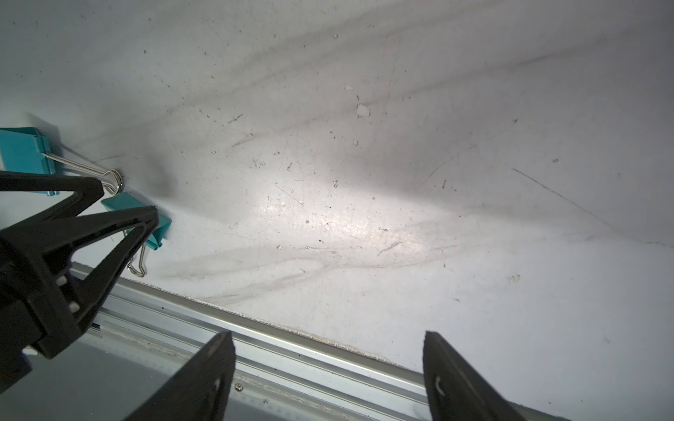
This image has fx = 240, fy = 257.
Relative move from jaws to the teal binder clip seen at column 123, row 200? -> left: 179 millimeters, up: 4 millimeters and forward: 121 millimeters
